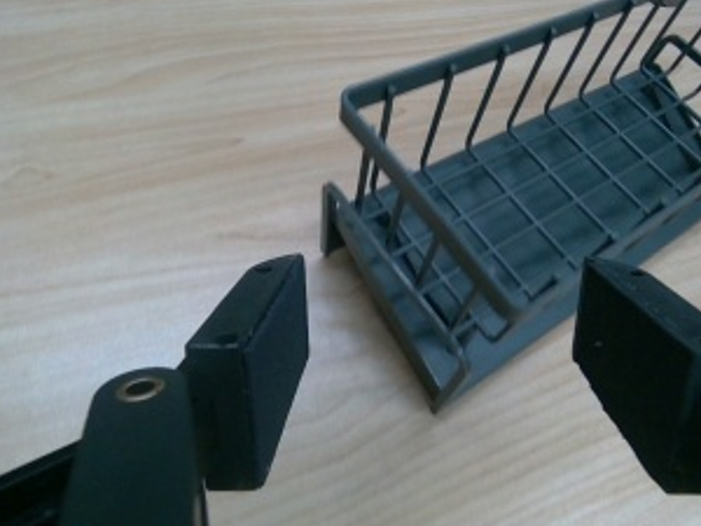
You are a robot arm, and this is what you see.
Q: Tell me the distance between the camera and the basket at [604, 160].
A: 11.0 inches
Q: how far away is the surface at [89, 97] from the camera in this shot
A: 11.3 inches
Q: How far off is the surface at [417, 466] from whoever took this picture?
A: 8.2 inches
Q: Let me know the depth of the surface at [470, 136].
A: 10.6 inches
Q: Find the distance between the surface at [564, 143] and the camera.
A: 11.2 inches
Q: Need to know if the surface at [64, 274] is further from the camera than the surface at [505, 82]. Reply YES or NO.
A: NO
